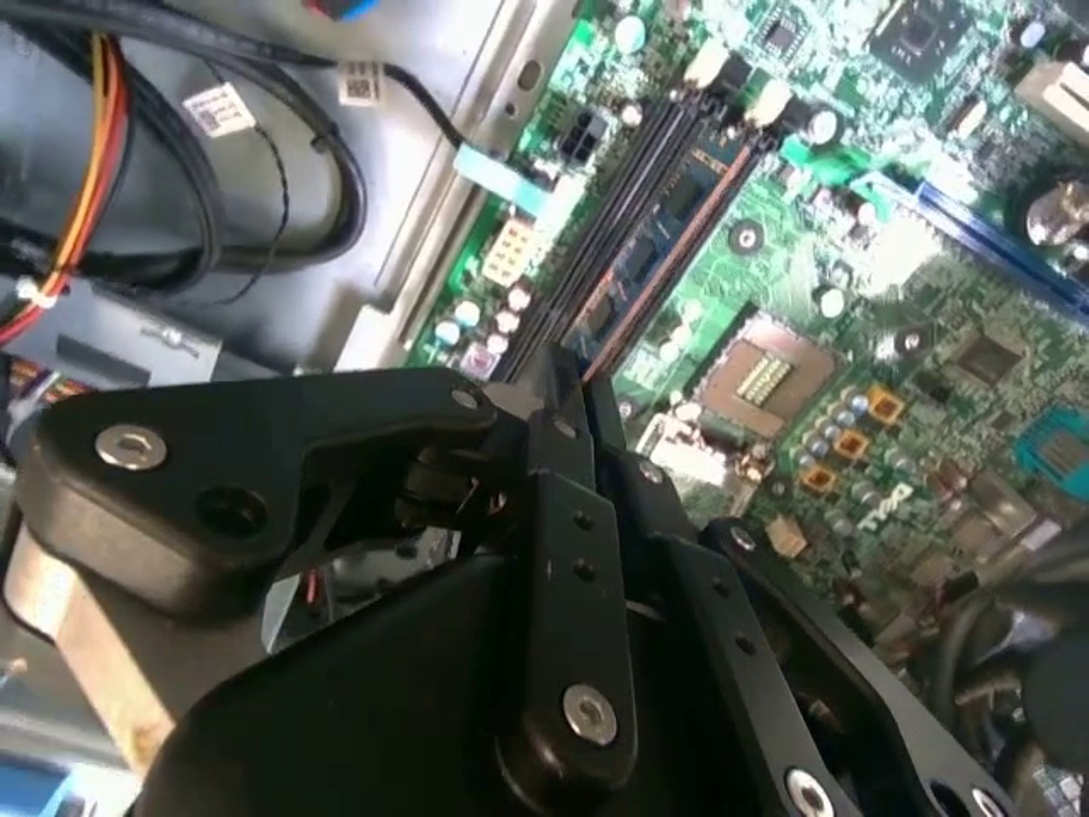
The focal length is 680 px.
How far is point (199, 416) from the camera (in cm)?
7.8
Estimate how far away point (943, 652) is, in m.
0.240
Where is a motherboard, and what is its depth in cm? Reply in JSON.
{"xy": [792, 217], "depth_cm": 21.8}
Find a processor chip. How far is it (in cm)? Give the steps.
Location: (769, 373)
Endpoints: (736, 423), (794, 335)
Size in pixels = sqrt((794 - 736)^2 + (423 - 335)^2) = 105 px
True size ≈ 3.9 cm
Distance = focal length * true size / size in pixels = 680 * 3.9 / 105 = 25.3 cm
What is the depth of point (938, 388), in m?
0.248
